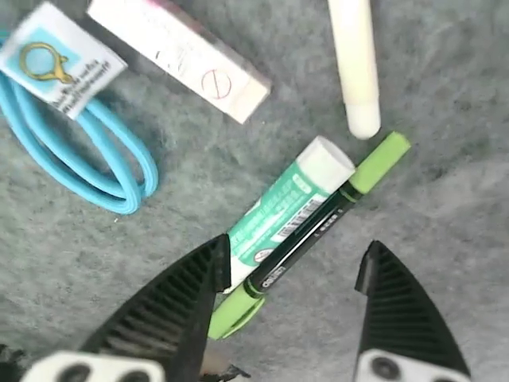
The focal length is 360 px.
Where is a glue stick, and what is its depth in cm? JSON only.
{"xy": [322, 167], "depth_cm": 13.1}
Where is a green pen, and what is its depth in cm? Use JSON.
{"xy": [241, 305], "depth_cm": 17.8}
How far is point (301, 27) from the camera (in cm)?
12.3
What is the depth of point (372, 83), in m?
0.126
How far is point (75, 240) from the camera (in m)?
0.174
